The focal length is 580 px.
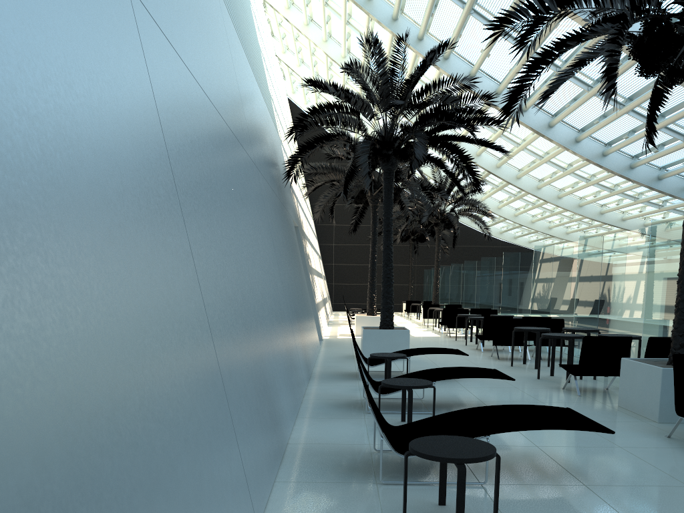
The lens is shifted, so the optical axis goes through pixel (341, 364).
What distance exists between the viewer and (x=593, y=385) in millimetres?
9462

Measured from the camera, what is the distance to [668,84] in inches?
296

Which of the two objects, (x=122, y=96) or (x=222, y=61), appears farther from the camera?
(x=222, y=61)

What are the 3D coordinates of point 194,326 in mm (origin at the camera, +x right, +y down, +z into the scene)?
(-801, -206, 3167)

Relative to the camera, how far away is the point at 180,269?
3125 mm

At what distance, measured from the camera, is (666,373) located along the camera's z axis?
671 centimetres

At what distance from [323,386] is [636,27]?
10023 mm

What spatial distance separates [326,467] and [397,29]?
16.9 metres

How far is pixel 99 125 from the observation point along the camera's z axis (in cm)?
236

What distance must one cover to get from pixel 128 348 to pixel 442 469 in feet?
8.40

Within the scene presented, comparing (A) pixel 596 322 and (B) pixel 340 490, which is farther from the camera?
(A) pixel 596 322

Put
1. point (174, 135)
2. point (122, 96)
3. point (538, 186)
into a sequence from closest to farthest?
point (122, 96) → point (174, 135) → point (538, 186)

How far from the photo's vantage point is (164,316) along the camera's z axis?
8.80ft

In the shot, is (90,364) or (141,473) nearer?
(90,364)

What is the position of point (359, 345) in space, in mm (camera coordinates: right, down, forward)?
(475, -533, 15625)

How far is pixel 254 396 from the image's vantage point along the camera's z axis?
449 centimetres

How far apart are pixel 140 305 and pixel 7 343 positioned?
3.28 ft

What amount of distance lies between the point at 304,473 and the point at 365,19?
1870 centimetres

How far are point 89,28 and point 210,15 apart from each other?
495cm

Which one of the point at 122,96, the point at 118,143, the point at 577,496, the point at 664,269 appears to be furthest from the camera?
the point at 664,269

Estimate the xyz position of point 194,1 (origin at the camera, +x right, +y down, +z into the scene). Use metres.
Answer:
(-1.43, -3.50, 5.62)

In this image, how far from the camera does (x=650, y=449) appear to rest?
5636mm

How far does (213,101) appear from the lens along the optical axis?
5.52 metres
